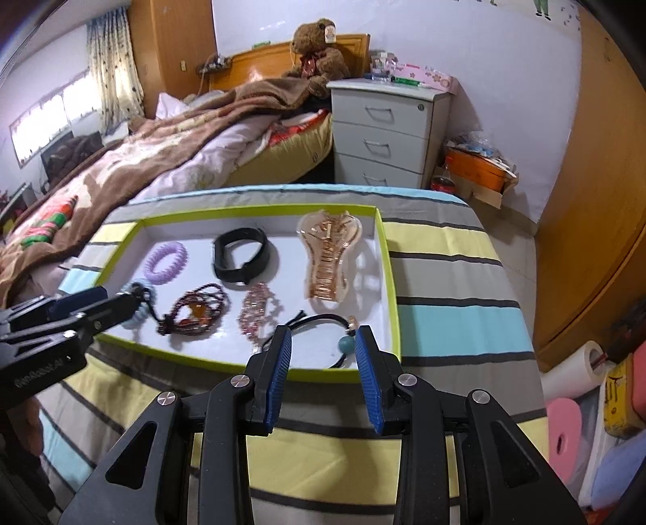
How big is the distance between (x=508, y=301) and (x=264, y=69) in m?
1.825

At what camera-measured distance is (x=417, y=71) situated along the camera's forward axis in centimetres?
74.9

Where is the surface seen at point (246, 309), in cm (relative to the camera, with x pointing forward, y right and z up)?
(18.4, -5.7, -2.9)

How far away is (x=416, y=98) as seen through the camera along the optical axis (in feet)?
2.014

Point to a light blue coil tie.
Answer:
(135, 315)

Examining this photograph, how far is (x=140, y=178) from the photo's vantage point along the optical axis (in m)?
0.524

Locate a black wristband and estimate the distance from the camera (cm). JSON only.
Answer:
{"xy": [242, 252], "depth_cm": 23.1}

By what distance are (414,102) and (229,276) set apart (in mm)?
795

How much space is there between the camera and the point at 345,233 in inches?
7.02

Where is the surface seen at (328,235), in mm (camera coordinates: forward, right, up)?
(180, 5, 26)

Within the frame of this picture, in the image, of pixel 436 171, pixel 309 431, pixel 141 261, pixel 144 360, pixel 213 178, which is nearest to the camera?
pixel 309 431

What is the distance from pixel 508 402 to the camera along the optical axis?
121 mm

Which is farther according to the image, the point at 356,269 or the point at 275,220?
the point at 275,220

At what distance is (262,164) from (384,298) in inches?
28.62

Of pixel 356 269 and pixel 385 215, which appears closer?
pixel 356 269

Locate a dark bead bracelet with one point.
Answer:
(198, 308)

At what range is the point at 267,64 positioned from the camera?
119.1 cm

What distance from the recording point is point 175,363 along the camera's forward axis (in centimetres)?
15.8

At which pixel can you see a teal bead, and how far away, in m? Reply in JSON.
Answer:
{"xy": [347, 343], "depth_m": 0.158}

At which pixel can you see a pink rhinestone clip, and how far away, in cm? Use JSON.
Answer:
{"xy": [258, 308], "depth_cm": 18.5}

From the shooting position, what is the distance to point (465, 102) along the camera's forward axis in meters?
0.809

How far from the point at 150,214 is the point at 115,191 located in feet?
1.269

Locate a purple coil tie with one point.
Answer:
(166,257)
